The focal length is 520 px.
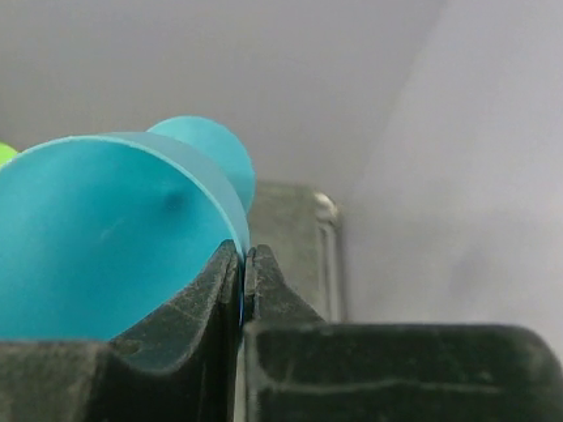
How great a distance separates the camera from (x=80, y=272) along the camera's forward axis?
0.166m

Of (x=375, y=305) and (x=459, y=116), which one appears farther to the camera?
(x=375, y=305)

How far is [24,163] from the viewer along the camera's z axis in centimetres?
14.0

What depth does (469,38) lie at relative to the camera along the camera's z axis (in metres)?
0.500

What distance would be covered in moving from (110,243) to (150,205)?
0.065ft

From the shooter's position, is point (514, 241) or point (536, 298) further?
point (514, 241)

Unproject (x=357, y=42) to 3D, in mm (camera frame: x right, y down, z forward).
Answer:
(90, -202, 609)

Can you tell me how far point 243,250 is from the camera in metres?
0.137

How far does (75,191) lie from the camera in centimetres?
15.9

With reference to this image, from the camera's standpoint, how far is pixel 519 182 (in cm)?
39.9

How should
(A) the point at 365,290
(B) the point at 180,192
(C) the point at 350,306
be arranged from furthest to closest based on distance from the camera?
(C) the point at 350,306
(A) the point at 365,290
(B) the point at 180,192

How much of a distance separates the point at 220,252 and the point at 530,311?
0.308 metres

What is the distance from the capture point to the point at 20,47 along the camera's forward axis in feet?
2.055

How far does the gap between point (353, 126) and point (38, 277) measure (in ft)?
2.019

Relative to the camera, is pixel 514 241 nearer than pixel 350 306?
Yes

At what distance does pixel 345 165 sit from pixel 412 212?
0.225 meters

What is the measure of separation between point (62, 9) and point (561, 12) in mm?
515

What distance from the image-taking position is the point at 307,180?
32.94 inches

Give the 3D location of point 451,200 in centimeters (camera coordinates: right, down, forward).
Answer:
(16.4, -1.0, 50.2)

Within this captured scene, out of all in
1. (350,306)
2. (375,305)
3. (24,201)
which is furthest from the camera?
(350,306)

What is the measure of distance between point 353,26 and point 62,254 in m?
0.512

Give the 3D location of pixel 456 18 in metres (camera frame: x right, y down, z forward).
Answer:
(0.182, -0.200, 0.530)

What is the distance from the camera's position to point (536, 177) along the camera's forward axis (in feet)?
1.248
